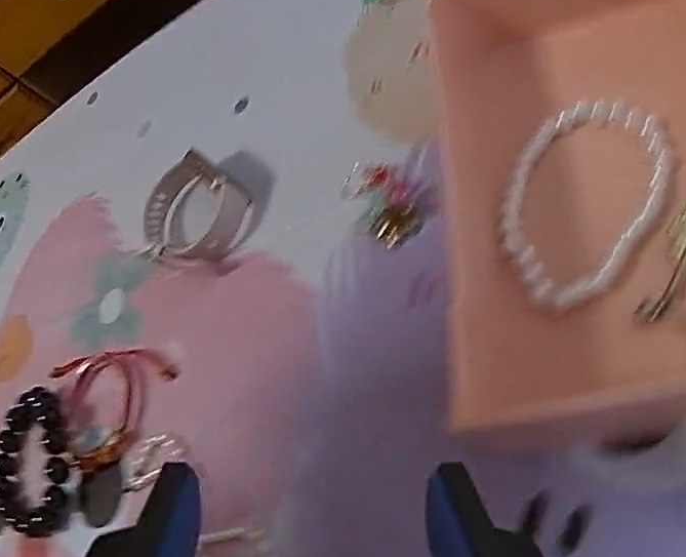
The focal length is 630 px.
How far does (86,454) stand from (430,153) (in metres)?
0.220

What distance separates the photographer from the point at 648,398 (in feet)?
0.432

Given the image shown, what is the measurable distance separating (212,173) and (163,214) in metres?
0.055

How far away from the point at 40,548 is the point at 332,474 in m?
0.194

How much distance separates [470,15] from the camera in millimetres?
241

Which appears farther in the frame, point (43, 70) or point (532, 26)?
point (43, 70)

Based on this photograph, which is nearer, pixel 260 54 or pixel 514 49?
pixel 514 49

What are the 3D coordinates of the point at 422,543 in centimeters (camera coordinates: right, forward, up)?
(2.7, 19.5, -8.7)

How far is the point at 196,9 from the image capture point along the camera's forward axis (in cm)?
43.7

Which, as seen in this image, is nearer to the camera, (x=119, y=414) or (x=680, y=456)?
(x=680, y=456)

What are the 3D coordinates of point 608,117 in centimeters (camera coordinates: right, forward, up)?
(10.0, 21.7, 6.1)

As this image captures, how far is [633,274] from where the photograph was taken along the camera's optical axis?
0.190 metres

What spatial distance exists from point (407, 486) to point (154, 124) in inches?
11.68

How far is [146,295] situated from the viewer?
0.325 m

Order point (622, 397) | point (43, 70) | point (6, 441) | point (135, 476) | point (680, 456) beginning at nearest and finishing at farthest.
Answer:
1. point (622, 397)
2. point (680, 456)
3. point (135, 476)
4. point (6, 441)
5. point (43, 70)

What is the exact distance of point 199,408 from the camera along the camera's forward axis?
0.891 feet

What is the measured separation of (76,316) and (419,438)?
0.240 metres

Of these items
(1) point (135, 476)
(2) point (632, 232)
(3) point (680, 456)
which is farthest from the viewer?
(1) point (135, 476)

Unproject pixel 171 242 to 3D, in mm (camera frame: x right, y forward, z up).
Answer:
(-92, 329, 20)

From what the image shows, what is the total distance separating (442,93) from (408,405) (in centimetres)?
10.9

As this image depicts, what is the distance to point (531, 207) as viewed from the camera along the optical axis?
21.9 centimetres

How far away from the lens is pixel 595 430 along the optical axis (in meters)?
0.158

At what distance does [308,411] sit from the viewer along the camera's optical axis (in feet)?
0.789
